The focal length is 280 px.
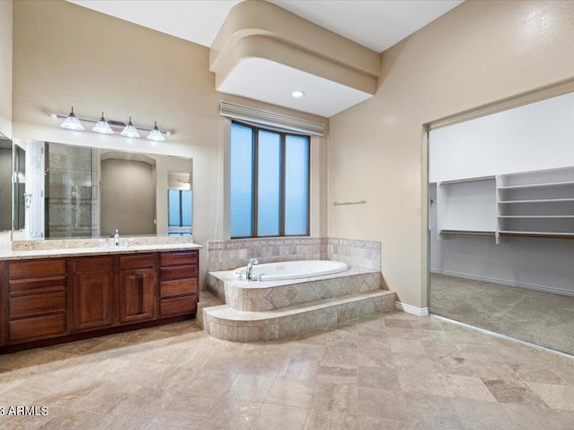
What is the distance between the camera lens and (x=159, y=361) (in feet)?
7.61

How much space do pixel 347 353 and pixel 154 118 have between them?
129 inches

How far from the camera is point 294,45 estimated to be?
303cm

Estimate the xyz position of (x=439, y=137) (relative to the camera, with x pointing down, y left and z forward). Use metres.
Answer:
(-1.54, -3.03, 5.49)

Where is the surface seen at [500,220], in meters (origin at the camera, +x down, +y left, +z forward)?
(0.08, -3.54, 4.53)

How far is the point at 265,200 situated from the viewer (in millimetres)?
4408

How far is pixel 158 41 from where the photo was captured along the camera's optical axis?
3.45 meters

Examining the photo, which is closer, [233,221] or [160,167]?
[160,167]

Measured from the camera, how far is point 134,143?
11.0 ft

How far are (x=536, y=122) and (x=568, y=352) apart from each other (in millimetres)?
3453

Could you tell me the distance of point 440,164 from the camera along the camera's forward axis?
5.43m

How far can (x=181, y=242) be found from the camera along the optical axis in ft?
11.7

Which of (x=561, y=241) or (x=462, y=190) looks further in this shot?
(x=462, y=190)

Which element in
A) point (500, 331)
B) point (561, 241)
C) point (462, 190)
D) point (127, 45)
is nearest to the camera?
point (500, 331)

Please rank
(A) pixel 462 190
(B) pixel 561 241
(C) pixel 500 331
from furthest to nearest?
(A) pixel 462 190
(B) pixel 561 241
(C) pixel 500 331

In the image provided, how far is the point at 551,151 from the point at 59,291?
620 centimetres

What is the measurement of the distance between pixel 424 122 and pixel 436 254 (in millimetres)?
3443

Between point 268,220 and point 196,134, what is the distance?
5.29 feet

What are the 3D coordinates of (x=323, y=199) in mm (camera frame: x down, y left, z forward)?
(-249, -607, 4658)

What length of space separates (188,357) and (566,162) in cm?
529

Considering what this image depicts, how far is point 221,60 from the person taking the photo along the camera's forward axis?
3449 millimetres

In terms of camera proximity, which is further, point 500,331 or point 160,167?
point 160,167

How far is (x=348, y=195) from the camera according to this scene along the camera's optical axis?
4.26 meters
